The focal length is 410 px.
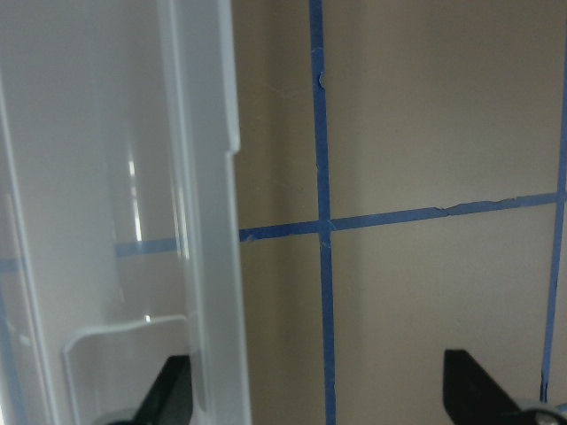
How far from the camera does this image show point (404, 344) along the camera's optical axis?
1.220 ft

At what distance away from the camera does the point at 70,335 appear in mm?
297

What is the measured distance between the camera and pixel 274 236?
321 mm

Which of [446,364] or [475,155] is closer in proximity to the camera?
[446,364]

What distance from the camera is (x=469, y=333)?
0.388 metres

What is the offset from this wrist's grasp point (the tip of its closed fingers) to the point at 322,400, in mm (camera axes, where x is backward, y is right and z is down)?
(-201, 20, 108)

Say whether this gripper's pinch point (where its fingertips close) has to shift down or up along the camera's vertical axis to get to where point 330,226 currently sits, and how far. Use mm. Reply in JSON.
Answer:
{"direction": "up", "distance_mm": 47}

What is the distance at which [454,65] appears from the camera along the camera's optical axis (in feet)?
1.086

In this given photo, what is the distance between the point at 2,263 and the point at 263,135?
0.199 metres

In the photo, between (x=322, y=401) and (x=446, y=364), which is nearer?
(x=446, y=364)

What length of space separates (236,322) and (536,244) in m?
0.289

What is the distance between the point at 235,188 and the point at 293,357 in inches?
5.98

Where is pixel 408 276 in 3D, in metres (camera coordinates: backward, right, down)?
(-0.359, 0.108, 0.056)

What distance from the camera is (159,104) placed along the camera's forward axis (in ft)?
0.926

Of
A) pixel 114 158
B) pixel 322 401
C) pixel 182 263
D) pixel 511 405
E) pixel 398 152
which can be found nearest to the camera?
pixel 511 405

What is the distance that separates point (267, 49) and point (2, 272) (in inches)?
9.39

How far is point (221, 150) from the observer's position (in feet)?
0.980

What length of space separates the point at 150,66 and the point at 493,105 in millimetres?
275

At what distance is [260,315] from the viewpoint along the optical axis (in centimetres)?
33.1

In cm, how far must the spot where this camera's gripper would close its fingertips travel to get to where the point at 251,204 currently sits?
16.9

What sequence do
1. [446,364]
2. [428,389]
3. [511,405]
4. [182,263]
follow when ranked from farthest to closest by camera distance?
[428,389]
[182,263]
[446,364]
[511,405]

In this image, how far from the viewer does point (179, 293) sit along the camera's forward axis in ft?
1.021

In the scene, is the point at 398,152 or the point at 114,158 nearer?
the point at 114,158

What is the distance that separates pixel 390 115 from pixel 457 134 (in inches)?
2.54

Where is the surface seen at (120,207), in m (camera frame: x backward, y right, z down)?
(-0.289, -0.115, -0.003)

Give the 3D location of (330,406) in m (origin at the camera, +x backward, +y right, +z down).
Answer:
(-0.365, 0.040, 0.172)

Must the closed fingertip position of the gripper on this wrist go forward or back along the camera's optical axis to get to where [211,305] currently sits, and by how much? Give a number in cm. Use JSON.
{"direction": "forward", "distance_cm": 15.9}
